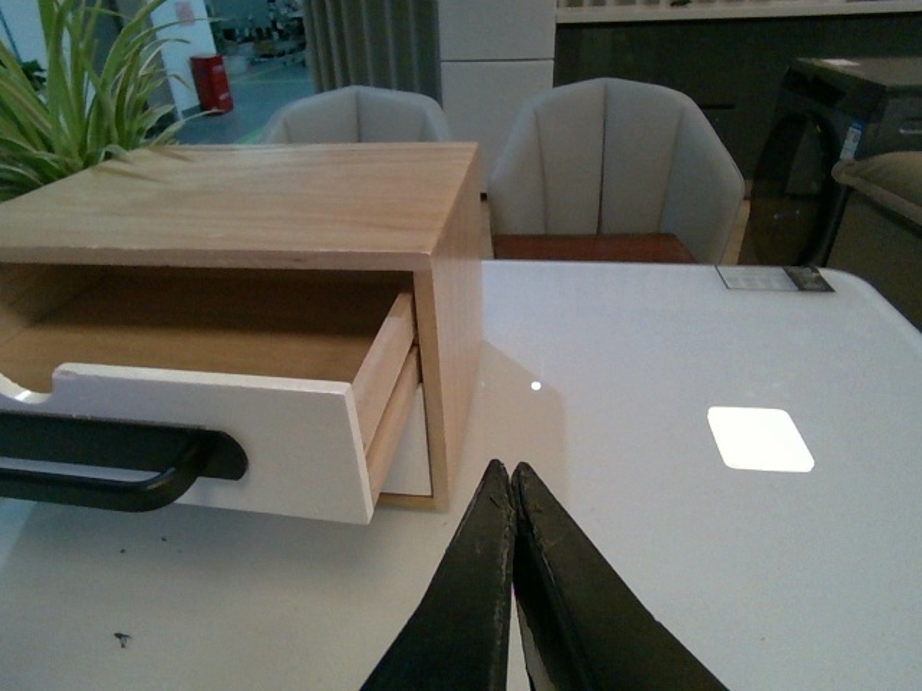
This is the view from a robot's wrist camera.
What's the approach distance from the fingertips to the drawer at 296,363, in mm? 249
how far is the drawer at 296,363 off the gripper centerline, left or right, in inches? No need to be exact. left by 5
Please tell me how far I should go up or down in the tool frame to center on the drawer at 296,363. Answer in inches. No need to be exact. down by 5
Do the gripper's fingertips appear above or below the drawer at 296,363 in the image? below
